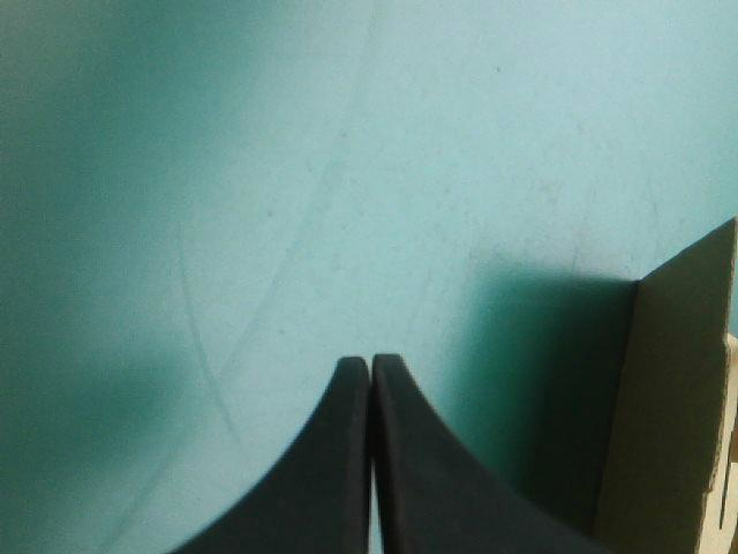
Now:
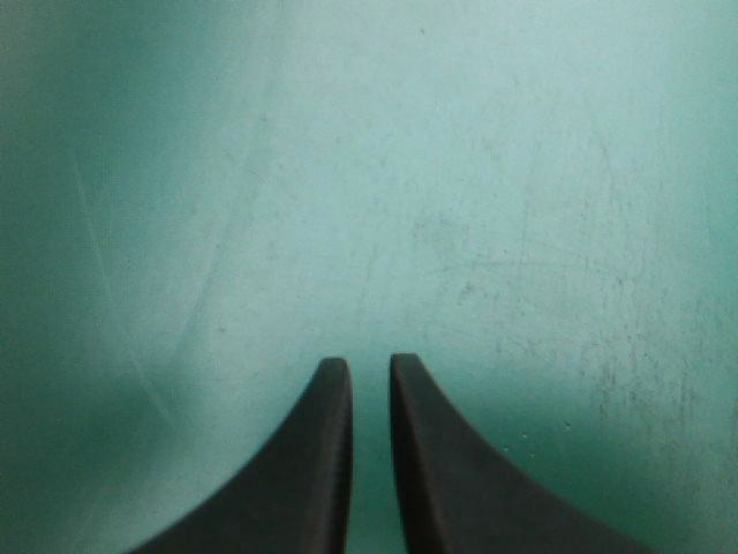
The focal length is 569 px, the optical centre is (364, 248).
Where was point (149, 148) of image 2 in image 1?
[237, 148]
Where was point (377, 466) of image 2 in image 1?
hidden
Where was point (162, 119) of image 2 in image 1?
[251, 123]
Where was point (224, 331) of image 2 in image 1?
[283, 333]
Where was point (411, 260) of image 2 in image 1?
[462, 288]
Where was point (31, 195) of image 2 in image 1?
[126, 179]
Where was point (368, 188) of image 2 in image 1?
[430, 213]
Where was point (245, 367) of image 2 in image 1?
[297, 370]
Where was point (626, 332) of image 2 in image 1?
hidden
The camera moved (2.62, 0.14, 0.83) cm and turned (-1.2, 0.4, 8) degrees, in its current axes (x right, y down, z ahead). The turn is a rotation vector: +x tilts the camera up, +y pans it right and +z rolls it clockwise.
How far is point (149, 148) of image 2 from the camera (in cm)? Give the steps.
Same point in image 1: (237, 148)
Lens distortion: small
Without the rotation = (237, 148) rotated by (1.2, -0.4, -8) degrees = (219, 155)
Parallax in x = 219 − 149 = 70 px
Pixels from centre = 219 − 364 = -145 px
Depth = (focal length × move right − pixels from centre × move ahead) / parallax = (569 × 2.62 − (-145) × 0.83) / 70 = (1490.78 − (-120.35)) / 70 = 1611.13 / 70 = 23.0 cm
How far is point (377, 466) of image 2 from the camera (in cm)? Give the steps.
Same point in image 1: hidden, so can't triangulate
Depth ≈ 25.1 cm
